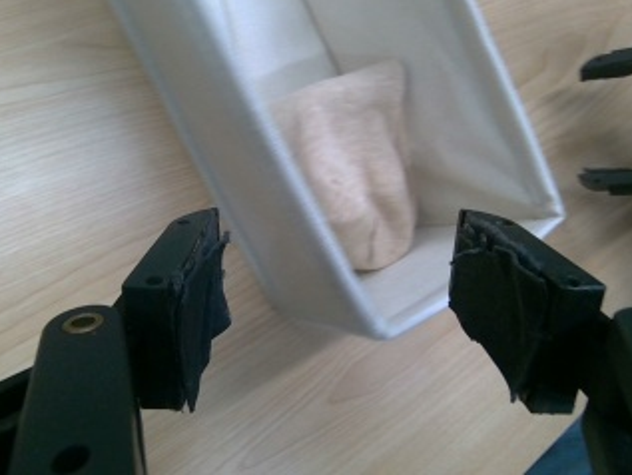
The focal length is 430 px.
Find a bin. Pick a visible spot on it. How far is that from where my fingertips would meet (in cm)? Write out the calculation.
Where the fingertips would meet: at (332, 264), depth ~ 11.4 cm
Bin: at (272, 236), depth ~ 18.3 cm
Ahead = object depth - fingertip depth = 18.3 - 11.4 = 6.9 cm
Right of the fingertips ~ -1.9 cm
Down from the fingertips ~ -0.7 cm
Total distance = sqrt(ahead**2 + right**2 + down**2) = sqrt(6.9**2 + (-1.9)**2 + (-0.7)**2) = 7.2 cm
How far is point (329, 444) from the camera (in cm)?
24.1
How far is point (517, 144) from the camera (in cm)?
17.6
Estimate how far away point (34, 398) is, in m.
0.054
